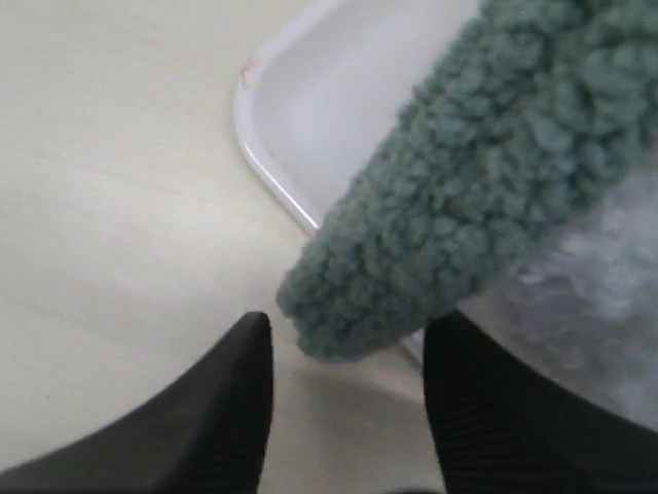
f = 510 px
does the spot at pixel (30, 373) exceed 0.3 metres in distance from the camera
no
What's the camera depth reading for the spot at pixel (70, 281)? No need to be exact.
0.16 metres
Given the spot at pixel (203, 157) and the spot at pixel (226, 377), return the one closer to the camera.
the spot at pixel (226, 377)
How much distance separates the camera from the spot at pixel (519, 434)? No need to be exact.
0.06 metres
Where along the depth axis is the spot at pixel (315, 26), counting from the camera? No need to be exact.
0.17 metres
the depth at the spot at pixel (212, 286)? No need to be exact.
0.16 metres
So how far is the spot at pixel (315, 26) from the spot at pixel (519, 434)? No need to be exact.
0.15 metres
